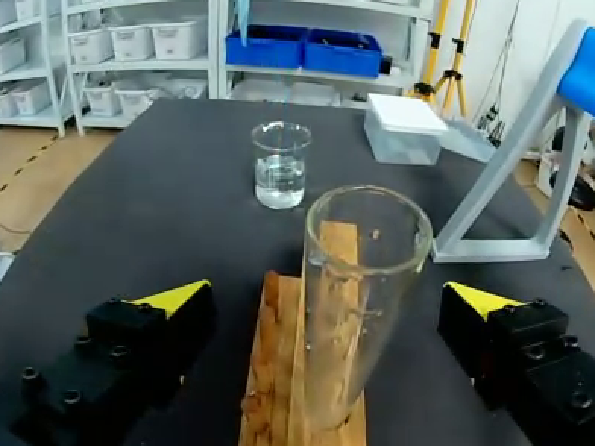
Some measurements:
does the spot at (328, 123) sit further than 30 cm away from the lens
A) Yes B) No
A
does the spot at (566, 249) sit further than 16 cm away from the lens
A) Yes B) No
A
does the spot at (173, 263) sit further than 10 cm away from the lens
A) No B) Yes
B
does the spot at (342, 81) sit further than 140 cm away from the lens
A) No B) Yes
B
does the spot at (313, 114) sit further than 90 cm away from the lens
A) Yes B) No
B
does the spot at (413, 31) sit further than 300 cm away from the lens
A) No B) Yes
A
